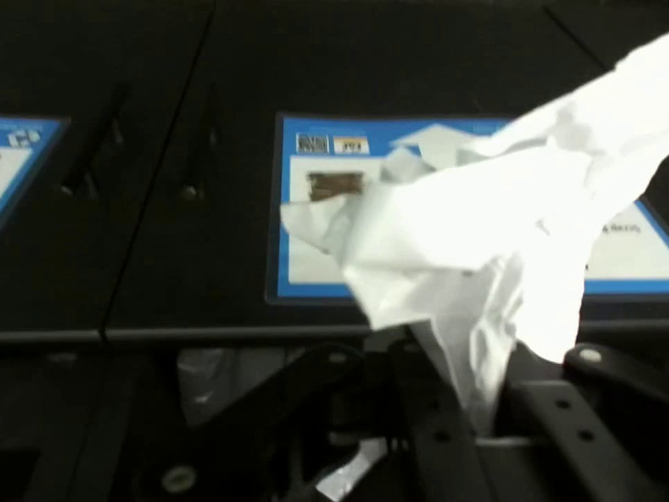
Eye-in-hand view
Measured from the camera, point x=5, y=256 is 33 centimeters away.
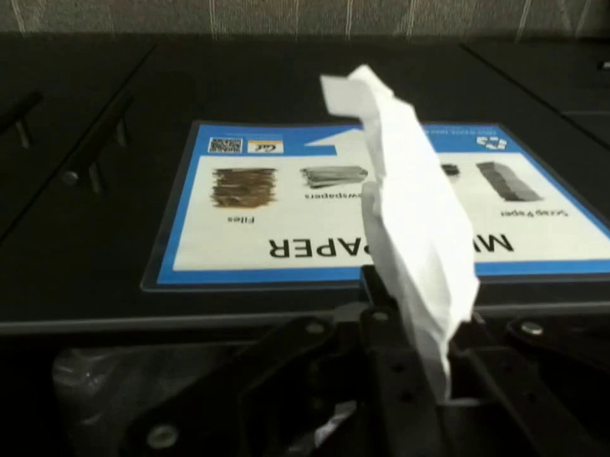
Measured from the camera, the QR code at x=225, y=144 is 40 centimeters away.
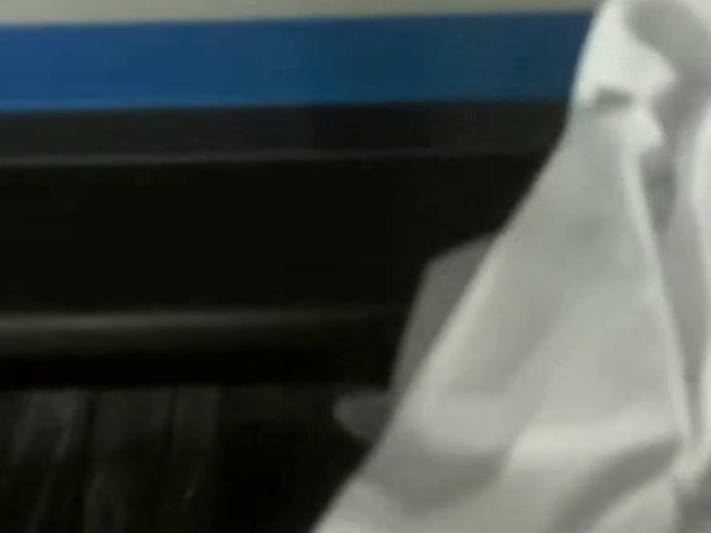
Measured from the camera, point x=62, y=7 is 14 centimeters away.
